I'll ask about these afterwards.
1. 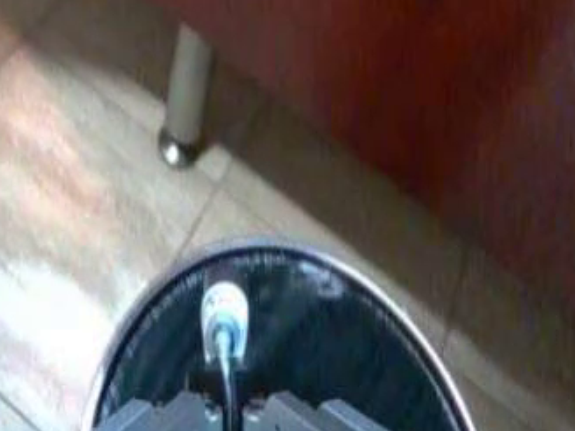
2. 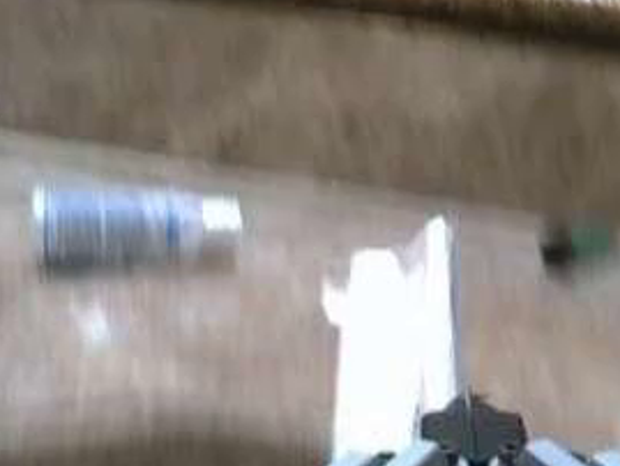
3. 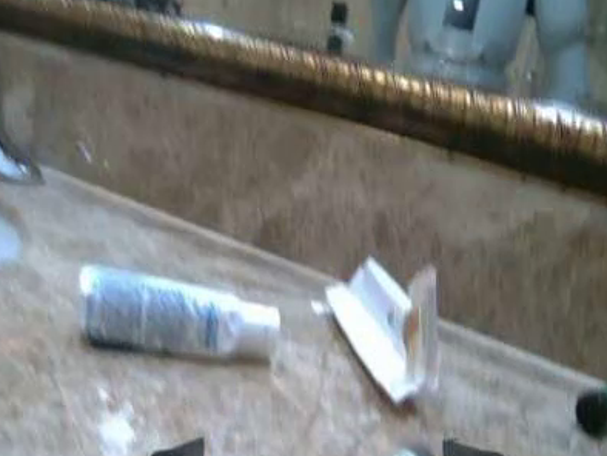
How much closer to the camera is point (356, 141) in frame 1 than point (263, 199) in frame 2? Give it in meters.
0.198 meters
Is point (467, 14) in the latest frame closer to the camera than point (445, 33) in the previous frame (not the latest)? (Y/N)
N
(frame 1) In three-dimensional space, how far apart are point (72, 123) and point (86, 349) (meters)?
Approximately 0.229 meters
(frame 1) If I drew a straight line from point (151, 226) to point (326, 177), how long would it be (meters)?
Approximately 0.243 meters
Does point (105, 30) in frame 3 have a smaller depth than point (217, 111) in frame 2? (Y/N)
Y
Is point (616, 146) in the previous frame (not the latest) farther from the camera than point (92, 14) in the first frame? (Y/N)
N
